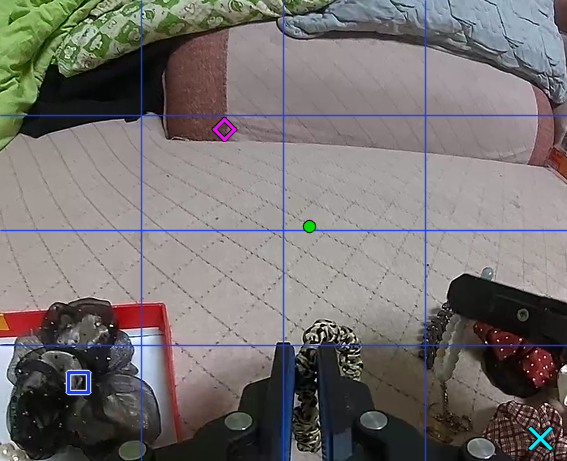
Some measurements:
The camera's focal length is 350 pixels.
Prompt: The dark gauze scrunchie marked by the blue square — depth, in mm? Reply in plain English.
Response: The camera is separated from the dark gauze scrunchie marked by the blue square by 127 mm.

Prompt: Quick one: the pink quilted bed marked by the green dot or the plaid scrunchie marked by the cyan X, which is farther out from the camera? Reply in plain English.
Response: Of the plaid scrunchie marked by the cyan X and the pink quilted bed marked by the green dot, the one with the larger depth is the pink quilted bed.

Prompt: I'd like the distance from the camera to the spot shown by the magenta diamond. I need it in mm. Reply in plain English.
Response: The camera is separated from the spot shown by the magenta diamond by 500 mm.

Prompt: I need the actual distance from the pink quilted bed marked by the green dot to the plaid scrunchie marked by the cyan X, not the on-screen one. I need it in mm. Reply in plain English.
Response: Measured in 3D, the distance from the pink quilted bed marked by the green dot to the plaid scrunchie marked by the cyan X is 262 mm.

